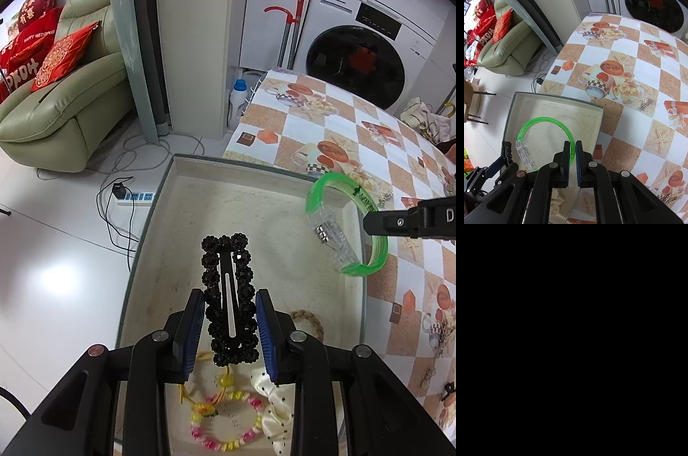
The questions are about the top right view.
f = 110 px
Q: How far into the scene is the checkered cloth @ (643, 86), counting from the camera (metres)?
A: Close to 0.184 m.
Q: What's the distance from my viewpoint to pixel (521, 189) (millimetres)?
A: I'd estimate 47 mm.
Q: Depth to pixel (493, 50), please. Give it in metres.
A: Approximately 0.605 m.
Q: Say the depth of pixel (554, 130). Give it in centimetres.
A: Approximately 21.4 cm.
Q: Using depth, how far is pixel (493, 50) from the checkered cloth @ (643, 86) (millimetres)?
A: Around 1073 mm, point to point.
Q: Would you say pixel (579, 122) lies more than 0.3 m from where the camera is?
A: No.
